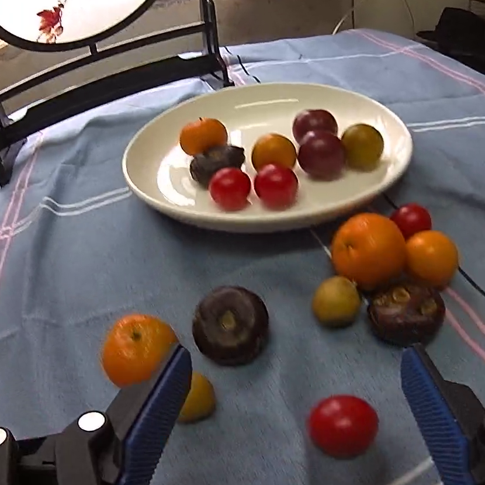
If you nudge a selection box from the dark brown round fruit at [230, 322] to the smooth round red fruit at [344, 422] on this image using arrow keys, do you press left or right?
Right.
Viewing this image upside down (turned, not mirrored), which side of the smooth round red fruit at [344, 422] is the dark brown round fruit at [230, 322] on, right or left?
Right.
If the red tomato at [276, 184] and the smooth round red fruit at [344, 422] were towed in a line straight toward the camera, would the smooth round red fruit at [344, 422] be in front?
Yes.
